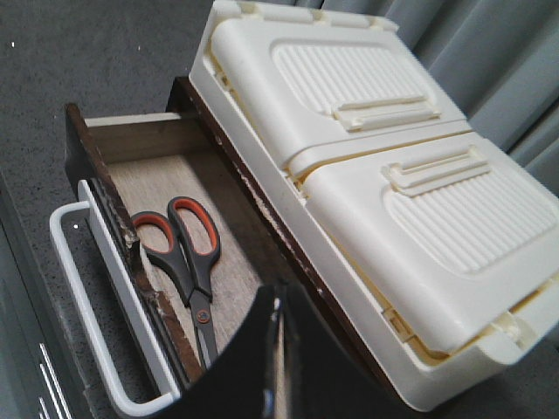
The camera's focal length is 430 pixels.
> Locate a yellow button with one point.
no yellow button in this image
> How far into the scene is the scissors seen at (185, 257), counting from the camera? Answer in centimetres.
36.4
